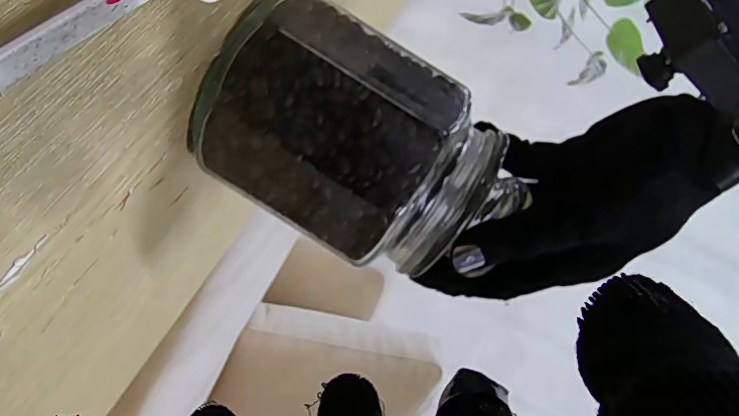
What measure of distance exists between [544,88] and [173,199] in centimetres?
72.1

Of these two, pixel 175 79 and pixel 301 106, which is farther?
pixel 301 106

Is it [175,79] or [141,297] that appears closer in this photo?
[175,79]

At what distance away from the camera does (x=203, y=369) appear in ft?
1.81

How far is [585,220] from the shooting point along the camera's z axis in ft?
0.92

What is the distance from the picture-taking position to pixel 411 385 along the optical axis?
58.4 cm

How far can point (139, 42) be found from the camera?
0.644 feet

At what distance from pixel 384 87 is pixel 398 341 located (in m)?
0.40

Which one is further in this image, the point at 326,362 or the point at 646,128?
the point at 326,362

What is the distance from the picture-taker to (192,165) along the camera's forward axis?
0.33m

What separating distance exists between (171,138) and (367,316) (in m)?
0.39

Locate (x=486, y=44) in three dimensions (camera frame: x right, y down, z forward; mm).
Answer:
(189, -263, 926)

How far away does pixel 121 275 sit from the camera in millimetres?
316

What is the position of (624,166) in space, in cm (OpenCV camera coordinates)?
(12.7, -2.0, 28.5)

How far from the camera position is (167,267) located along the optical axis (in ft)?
1.34

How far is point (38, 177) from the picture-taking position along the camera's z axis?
181mm

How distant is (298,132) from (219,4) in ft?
0.21

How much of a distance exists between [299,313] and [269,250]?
84 mm

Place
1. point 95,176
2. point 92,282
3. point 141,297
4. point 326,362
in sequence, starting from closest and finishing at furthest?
point 95,176 < point 92,282 < point 141,297 < point 326,362

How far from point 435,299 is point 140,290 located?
0.36m

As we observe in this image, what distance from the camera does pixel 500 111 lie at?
0.84 metres

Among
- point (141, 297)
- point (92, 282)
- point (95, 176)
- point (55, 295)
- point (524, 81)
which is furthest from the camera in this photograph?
point (524, 81)

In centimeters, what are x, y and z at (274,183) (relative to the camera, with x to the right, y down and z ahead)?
(-4.8, -1.2, 27.6)
